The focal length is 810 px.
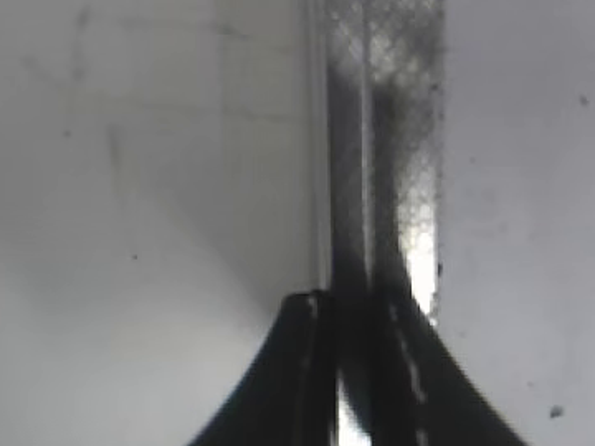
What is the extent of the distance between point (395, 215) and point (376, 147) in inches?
0.42

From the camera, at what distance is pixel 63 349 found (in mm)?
129

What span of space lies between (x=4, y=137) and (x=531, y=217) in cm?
7.7

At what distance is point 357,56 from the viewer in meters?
0.11

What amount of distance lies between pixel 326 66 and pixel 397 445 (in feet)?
0.16

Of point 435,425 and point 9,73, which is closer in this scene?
point 435,425

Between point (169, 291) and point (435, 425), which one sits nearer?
point (435, 425)

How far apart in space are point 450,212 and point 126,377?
0.06 metres

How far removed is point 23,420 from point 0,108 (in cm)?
5.0

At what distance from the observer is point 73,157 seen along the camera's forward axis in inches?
4.63

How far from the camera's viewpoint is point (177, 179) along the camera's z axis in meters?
0.12

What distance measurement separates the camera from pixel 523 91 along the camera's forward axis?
113mm

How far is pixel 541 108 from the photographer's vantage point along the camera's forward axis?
0.374 feet

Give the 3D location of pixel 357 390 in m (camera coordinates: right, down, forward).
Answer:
(0.008, 0.022, 0.109)

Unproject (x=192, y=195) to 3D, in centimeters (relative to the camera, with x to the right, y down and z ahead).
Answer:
(-1.5, -0.4, 11.9)

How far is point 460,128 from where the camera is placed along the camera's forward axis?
0.374 feet

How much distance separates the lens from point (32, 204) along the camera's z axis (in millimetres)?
120

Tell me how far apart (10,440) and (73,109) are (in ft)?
0.18

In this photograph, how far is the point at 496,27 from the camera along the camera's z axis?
0.11m

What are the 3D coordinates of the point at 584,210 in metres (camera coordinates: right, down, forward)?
(0.043, -0.002, 0.122)

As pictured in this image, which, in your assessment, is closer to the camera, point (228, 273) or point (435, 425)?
point (435, 425)
